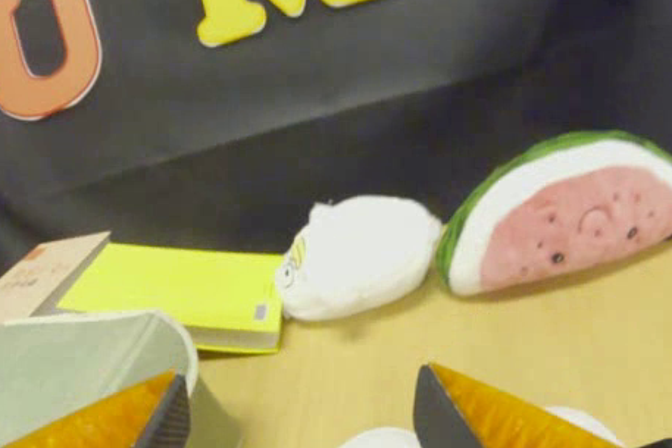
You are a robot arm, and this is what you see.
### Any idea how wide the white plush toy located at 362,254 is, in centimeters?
17.4 centimeters

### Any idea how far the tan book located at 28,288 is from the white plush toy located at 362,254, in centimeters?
41.7 centimeters

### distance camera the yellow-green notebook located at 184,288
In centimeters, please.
51.9 centimeters

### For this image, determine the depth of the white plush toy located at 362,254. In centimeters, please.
46.9 centimeters

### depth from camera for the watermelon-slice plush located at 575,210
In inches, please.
16.1 inches

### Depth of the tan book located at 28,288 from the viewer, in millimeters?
518 millimeters

